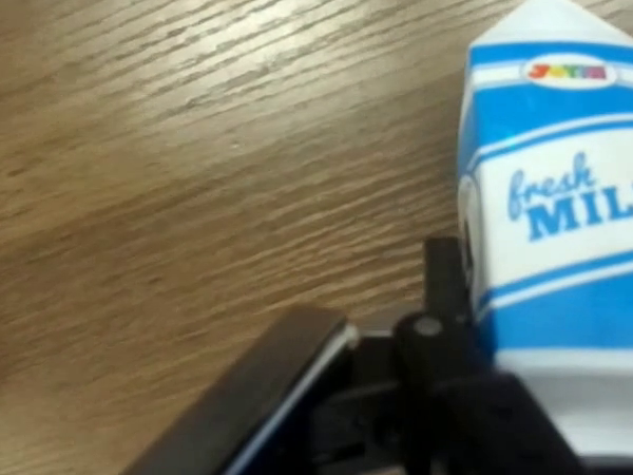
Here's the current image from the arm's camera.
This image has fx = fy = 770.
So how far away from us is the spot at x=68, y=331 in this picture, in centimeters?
24.5cm

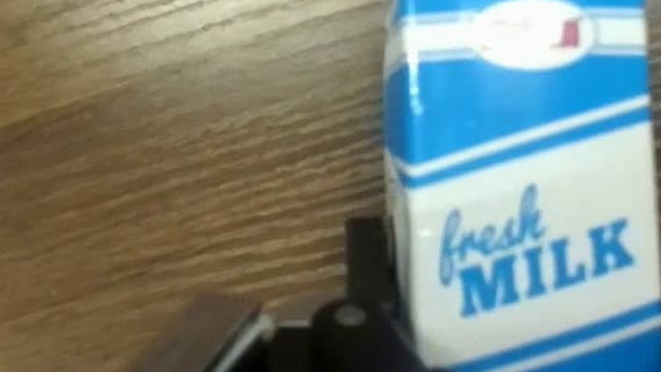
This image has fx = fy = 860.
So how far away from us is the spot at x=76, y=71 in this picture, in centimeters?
20.0cm

